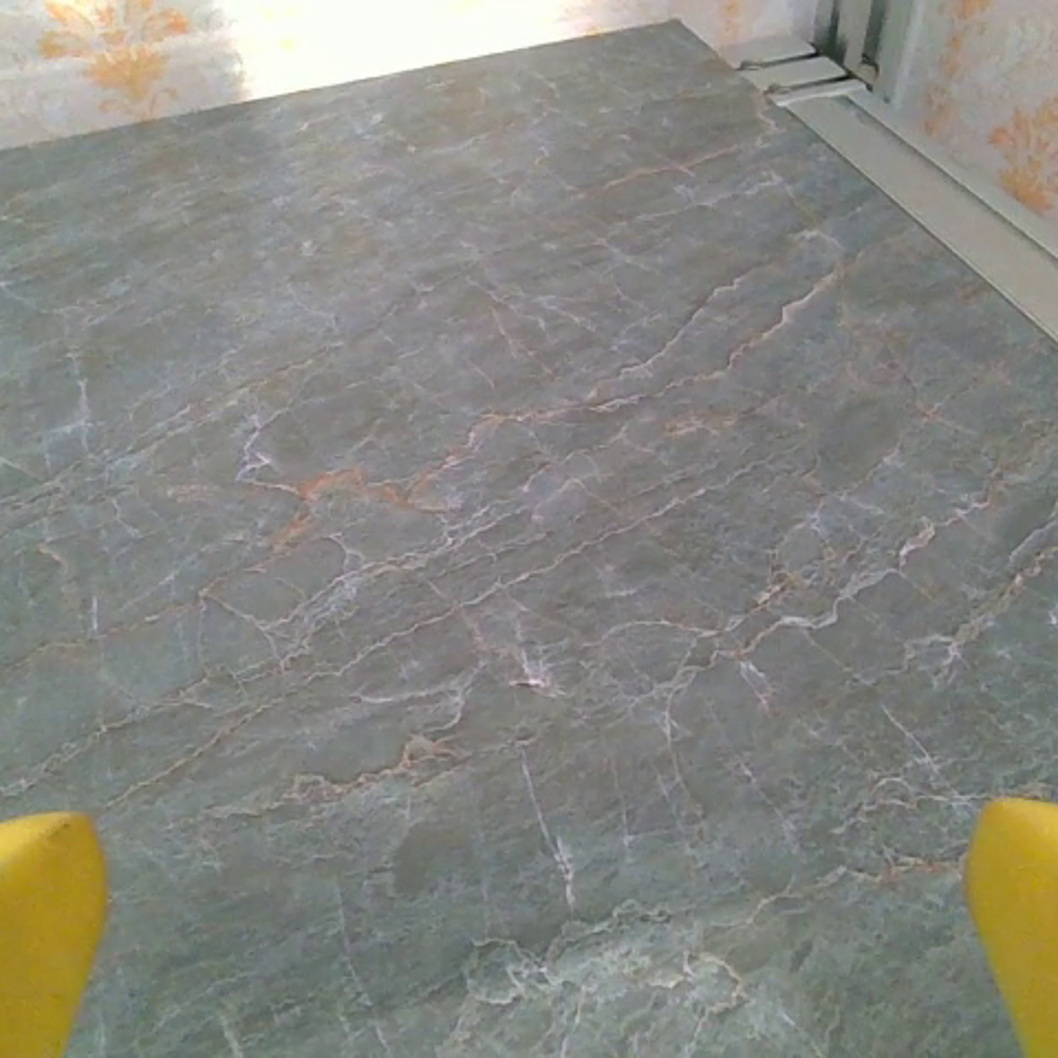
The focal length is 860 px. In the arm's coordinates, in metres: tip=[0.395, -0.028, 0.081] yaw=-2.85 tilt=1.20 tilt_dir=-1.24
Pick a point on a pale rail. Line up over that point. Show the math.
Pale rail: at (1017, 243)
Where the gripper would land: (568, 1003)
Gap right in the picture ≈ 0.164 m
Gap up in the picture ≈ 0.238 m
Picture right, in the arm's axes = (cos(yaw), sin(yaw)) = (cos(-2.85), sin(-2.85)) = (-0.958, -0.287)
Picture up, in the arm's axes = (-sin(yaw), cos(yaw)) = (0.287, -0.958)
Move = gap right · picture right + gap up · picture up = 0.164 · (-0.958, -0.287) + 0.238 · (0.287, -0.958) = (-0.089, -0.275) m
Target = tip + move = (0.395, -0.028) + (-0.089, -0.275) = (0.306, -0.303) m
Length of the move = √((-0.089)² + (-0.275)²) = 0.289 m
Lined up already (within 0.02 m)? 0.289 ≥ 0.02, so no
